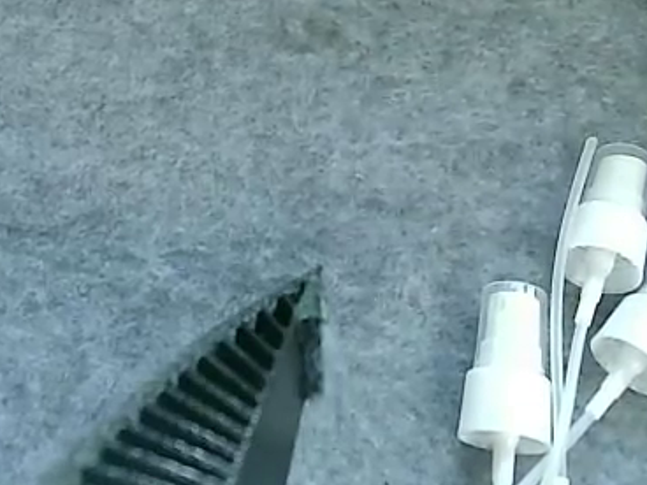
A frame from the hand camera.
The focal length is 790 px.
From the lens, the spot at pixel column 445, row 9 is about 27.3 cm away.
In camera coordinates, the loose white spray tops near column 605, row 218 has a depth of 21.4 cm.
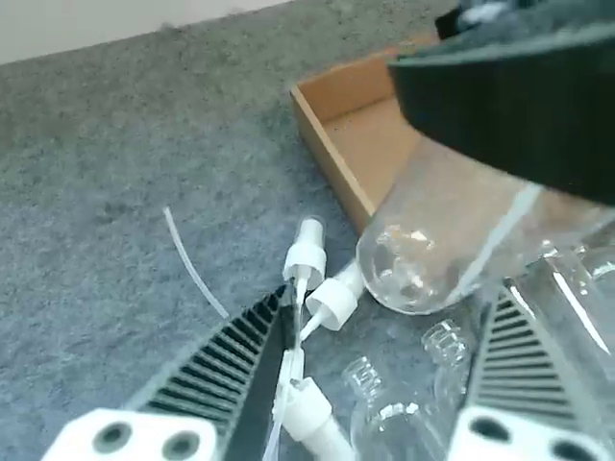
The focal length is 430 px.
From the lens, the spot at pixel column 257, row 429 is about 9.6 cm away.
In camera coordinates, the spot at pixel column 8, row 335 has a depth of 24.9 cm.
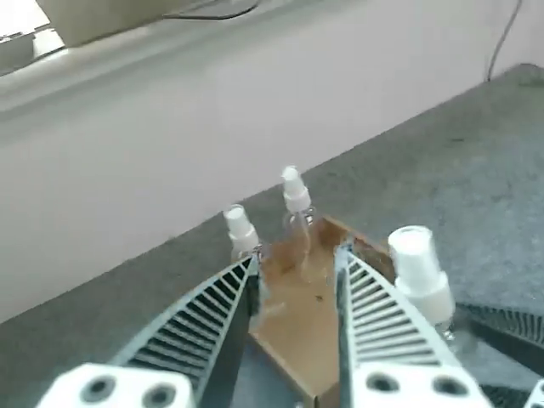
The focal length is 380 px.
From the lens, the spot at pixel column 317, row 285 is about 41.1 cm away.
In camera coordinates, the held bottle near column 418, row 272 has a depth of 16.0 cm.
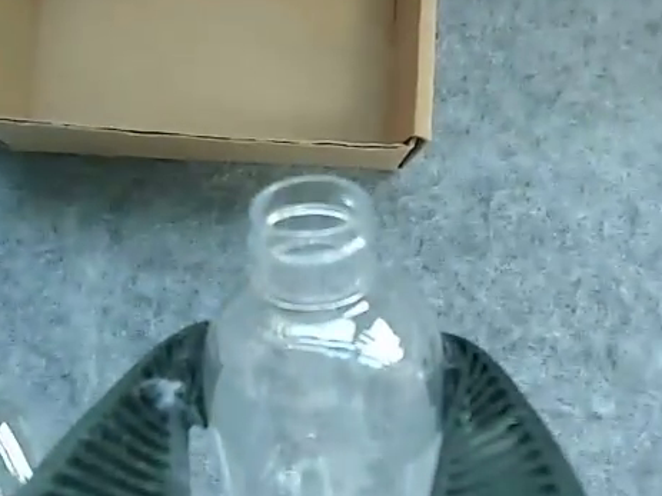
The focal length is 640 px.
From the lens, the spot at pixel column 106, row 119 is about 24.4 cm away.
In camera coordinates, the spot at pixel column 331, row 89 has a depth of 25.1 cm.
